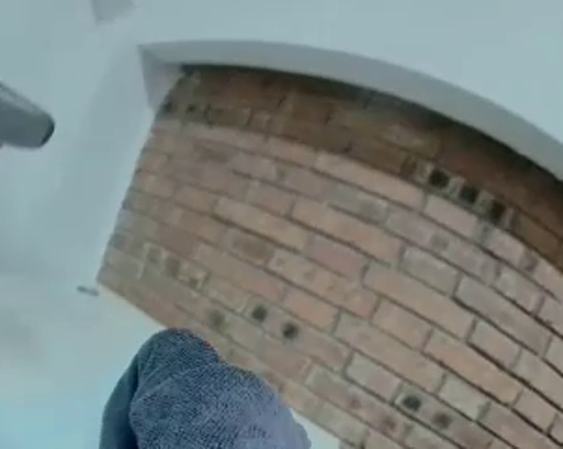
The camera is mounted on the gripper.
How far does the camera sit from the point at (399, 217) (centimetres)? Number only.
60.4
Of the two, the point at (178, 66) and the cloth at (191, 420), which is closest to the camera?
cloth at (191, 420)
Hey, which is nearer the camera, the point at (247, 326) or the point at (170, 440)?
point at (170, 440)
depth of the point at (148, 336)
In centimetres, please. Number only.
53.3
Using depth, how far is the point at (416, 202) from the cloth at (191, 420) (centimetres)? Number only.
62.2
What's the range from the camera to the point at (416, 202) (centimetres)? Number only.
60.5
